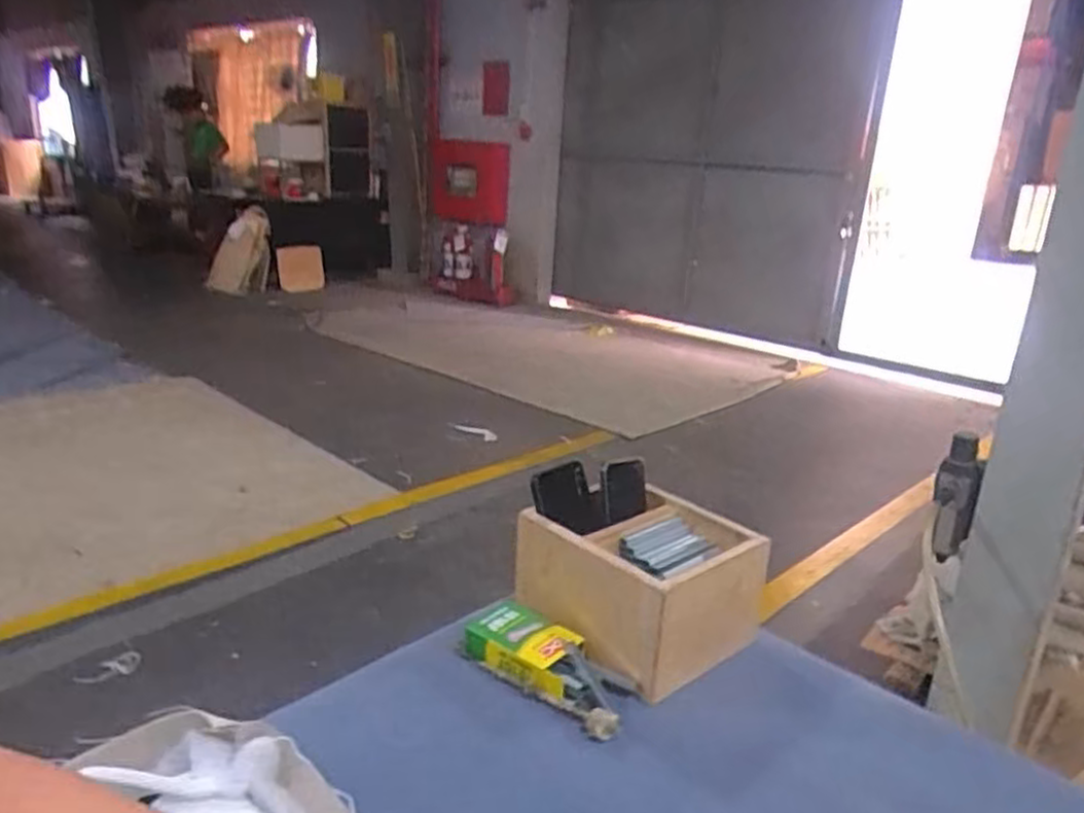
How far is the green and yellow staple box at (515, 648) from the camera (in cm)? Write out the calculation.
Edges: (464, 628), (576, 687)
Real size: about 13.7 cm
Apparent size = sqrt((576 - 464)^2 + (687 - 628)^2) = 127 px
Focal length: about 770 px
Distance = focal length * real size / apparent size = 770 * 13.7 / 127 = 83.1 cm
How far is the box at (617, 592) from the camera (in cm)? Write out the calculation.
Edges: (514, 594), (762, 594)
Real size: about 28.6 cm
Apparent size = 762 - 514 = 248 px
Distance = focal length * real size / apparent size = 770 * 28.6 / 248 = 88.8 cm
